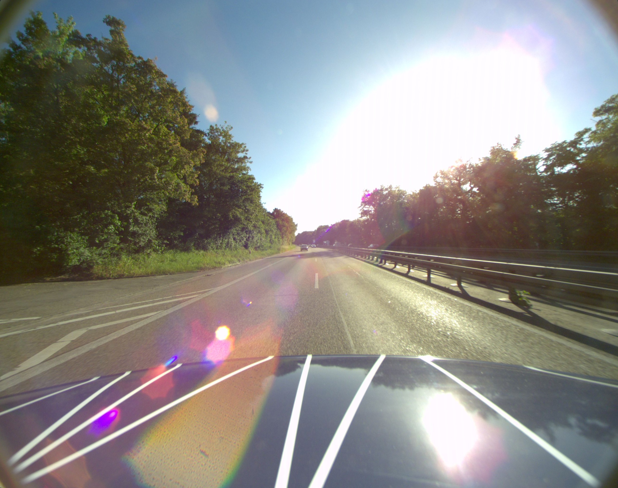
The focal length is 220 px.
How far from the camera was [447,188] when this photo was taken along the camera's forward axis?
1415 inches

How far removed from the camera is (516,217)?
2256 cm

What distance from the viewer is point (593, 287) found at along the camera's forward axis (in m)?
3.63

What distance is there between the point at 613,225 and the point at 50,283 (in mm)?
33030

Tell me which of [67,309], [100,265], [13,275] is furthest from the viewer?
[100,265]

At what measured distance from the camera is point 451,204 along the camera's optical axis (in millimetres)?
35334

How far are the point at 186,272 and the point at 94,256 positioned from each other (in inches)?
164

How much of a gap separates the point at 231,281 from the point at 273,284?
2533 mm

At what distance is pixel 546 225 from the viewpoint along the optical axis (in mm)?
20281

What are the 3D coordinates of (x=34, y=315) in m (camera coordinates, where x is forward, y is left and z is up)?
(5.80, 7.36, -1.85)

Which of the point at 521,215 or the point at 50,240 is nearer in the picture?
the point at 50,240

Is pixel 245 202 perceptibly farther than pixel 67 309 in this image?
Yes

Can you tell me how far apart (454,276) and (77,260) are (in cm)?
1508

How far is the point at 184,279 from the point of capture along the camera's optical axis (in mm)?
11662

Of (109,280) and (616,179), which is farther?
(616,179)

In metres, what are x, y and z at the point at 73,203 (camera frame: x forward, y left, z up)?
(8.88, 9.67, 1.75)

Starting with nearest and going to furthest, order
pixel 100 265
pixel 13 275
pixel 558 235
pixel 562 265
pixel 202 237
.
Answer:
pixel 13 275
pixel 100 265
pixel 562 265
pixel 202 237
pixel 558 235

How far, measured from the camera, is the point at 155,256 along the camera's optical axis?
14.4 m

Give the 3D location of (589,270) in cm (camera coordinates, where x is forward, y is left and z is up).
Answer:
(1183, -1526, -132)

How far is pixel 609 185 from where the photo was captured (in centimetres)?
1460

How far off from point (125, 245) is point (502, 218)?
33710 millimetres

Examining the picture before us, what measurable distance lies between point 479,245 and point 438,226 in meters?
7.37

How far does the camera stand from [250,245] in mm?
33581
